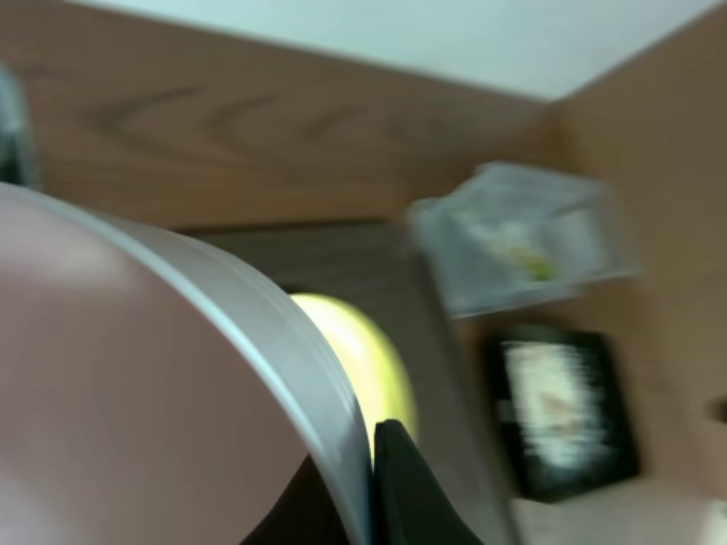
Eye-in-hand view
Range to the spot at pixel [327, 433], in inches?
2.9
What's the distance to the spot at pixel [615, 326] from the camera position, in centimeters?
82.0
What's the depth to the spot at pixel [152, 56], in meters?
0.403
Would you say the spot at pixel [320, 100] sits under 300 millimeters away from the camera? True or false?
False
